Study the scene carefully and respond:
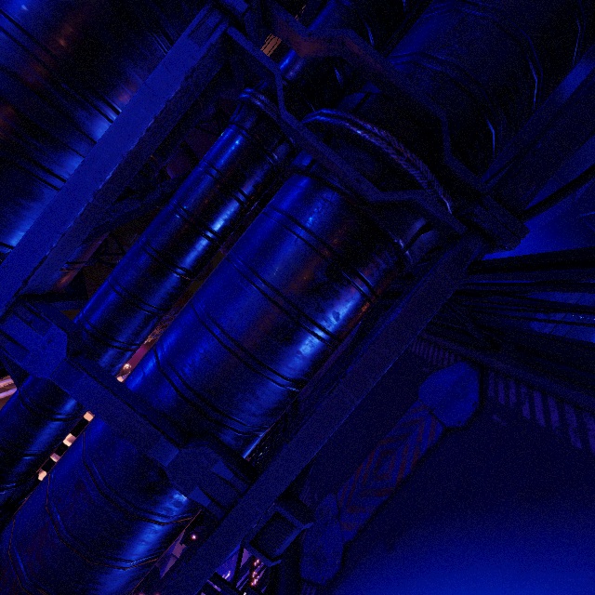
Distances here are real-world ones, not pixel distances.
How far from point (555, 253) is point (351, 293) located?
124 centimetres

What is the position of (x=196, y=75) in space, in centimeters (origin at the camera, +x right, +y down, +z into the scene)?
(-65, -142, 191)

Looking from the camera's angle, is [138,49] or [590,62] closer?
[138,49]

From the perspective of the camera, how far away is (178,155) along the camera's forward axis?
17719mm

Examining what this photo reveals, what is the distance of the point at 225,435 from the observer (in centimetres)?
233

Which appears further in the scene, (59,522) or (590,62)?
(590,62)

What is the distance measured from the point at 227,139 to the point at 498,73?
2.26m

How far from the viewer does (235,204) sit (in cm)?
302

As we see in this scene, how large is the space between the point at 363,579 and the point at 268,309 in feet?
8.80

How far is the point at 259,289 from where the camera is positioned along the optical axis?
7.28 feet

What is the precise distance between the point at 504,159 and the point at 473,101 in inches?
588

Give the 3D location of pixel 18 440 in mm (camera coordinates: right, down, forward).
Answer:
(-2817, 1439, 3000)

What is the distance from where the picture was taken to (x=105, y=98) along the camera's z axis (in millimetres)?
2338

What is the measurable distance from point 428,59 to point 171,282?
2895 millimetres

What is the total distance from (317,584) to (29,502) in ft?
9.40

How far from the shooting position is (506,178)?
1.99 meters

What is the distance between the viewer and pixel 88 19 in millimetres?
2121

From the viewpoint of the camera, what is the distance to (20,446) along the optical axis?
303 cm

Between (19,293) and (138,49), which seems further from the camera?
(138,49)

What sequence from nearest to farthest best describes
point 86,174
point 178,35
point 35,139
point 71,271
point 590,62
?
point 86,174
point 35,139
point 178,35
point 71,271
point 590,62

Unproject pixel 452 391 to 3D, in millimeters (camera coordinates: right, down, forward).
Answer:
(1781, 1086, 3424)

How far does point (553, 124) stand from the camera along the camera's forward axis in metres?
1.94

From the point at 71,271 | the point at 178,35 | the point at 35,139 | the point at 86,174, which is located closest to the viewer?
the point at 86,174
